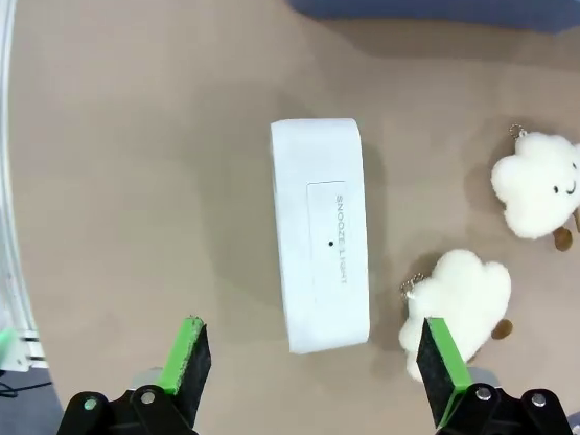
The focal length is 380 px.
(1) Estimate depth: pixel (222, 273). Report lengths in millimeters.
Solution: It's about 269 mm away.
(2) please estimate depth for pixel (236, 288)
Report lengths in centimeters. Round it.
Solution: 27 cm, roughly.
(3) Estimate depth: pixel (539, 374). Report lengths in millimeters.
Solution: Roughly 287 mm.
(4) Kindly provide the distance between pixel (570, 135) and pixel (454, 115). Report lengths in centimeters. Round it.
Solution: Around 12 cm.
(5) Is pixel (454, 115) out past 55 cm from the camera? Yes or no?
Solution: No.
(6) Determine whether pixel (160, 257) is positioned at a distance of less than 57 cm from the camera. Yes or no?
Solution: Yes.
